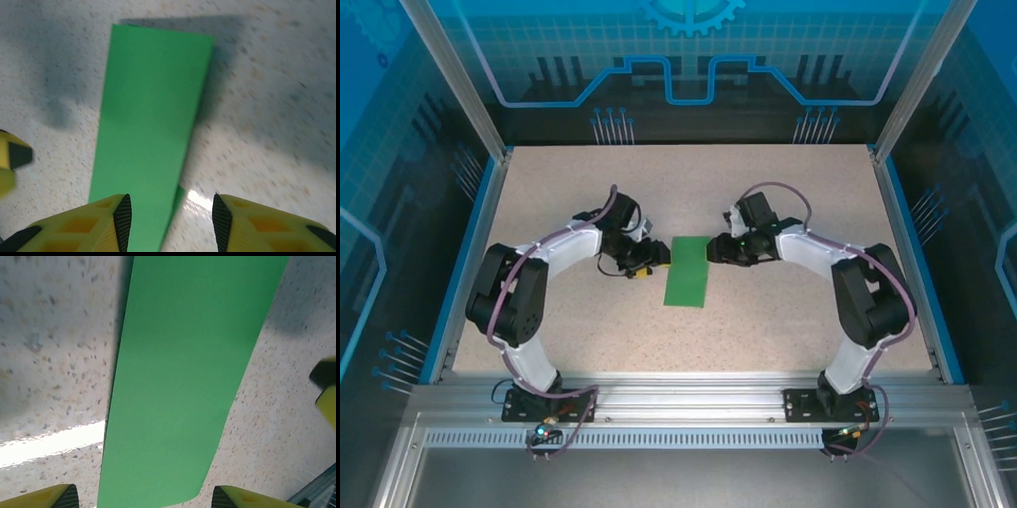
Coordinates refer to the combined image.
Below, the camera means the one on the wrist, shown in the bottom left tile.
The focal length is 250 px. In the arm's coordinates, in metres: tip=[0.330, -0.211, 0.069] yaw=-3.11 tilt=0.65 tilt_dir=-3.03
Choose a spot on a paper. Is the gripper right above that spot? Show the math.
Paper: pixel (185, 375)
Going straight down, the gripper lands at: (81, 434)
Error right in the picture ≈ 0.076 m
Error up in the picture ≈ 0.020 m
Picture right, in the arm's axes = (cos(yaw), sin(yaw)) = (cos(-3.11), sin(-3.11)) = (-1.000, -0.032)
Picture up, in the arm's axes = (-sin(yaw), cos(yaw)) = (0.032, -1.000)
Move = error right · picture right + error up · picture up = 0.076 · (-1.000, -0.032) + 0.020 · (0.032, -1.000) = (-0.075, -0.022) m
Goal = tip + move = (0.330, -0.211) + (-0.075, -0.022) = (0.255, -0.233) m
Distance to move = √((-0.075)² + (-0.022)²) = 0.078 m
Lined up (within 0.02 m)? 0.078 ≥ 0.02, so no
